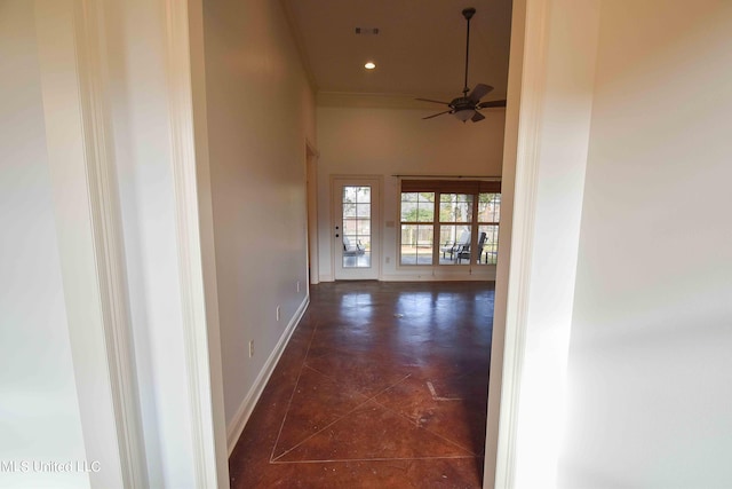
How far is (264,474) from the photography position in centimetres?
148

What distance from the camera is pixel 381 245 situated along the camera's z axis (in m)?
5.71

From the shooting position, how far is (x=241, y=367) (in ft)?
6.01

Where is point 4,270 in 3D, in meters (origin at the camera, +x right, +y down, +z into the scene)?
(-1.28, 0.09, 1.05)

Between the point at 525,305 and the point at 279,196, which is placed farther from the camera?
the point at 279,196

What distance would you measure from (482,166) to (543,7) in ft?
16.2

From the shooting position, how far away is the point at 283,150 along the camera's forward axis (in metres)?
2.85

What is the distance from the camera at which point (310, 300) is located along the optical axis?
4.45m

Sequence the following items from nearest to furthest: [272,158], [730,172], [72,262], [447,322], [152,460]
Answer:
1. [730,172]
2. [72,262]
3. [152,460]
4. [272,158]
5. [447,322]

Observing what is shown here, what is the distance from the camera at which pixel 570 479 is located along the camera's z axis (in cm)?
112

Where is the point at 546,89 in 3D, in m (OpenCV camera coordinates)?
(0.61, -0.52, 1.00)

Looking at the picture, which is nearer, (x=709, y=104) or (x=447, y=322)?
(x=709, y=104)

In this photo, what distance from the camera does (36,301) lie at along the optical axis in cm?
106

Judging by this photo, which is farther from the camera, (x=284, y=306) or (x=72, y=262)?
(x=284, y=306)

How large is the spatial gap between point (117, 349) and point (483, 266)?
5.85m

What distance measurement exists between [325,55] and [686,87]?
4086mm

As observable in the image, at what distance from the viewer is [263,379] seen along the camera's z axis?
2.21 meters

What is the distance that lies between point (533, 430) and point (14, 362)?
1.97m

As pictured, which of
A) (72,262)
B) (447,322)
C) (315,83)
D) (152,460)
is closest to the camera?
(72,262)

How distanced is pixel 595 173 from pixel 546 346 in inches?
25.1

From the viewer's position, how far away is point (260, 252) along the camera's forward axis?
220 centimetres

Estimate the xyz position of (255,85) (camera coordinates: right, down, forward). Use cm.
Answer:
(-77, -112, 208)

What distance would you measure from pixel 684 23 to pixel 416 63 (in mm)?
3966
